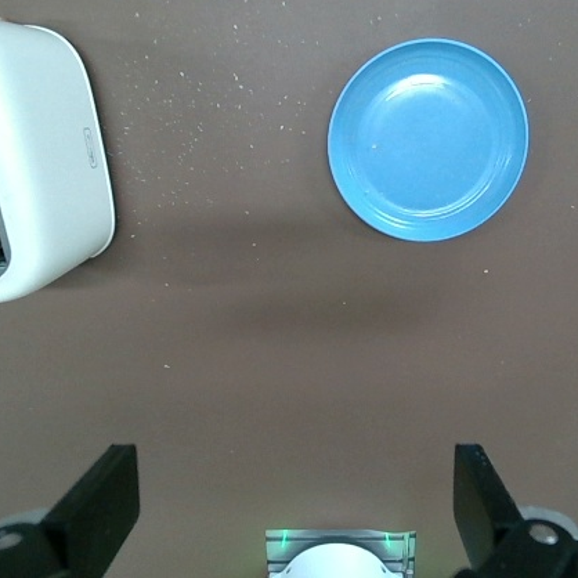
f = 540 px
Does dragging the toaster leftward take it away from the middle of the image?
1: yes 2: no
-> 1
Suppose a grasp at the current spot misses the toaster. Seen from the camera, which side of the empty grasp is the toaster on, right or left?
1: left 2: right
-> 1
